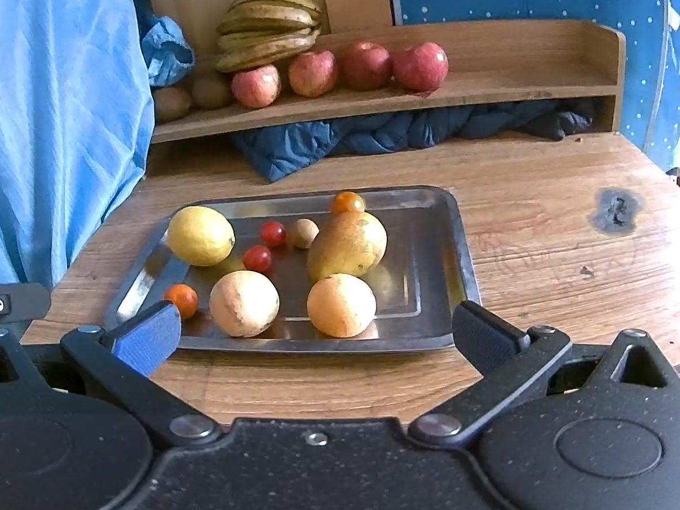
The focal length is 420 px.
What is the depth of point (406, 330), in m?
0.29
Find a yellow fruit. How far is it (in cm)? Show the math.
Location: (199, 233)
Endpoints: (169, 224), (232, 249)
Size in pixels = √((232 − 169)² + (249 − 224)²) = 68 px
Physical size ≈ 6.2 cm
Distance = focal length × physical size / size in pixels = 420 × 6.2 / 68 = 38.3 cm
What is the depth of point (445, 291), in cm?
31.4
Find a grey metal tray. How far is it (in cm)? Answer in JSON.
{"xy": [425, 271], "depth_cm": 33.8}
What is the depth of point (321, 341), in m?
0.28
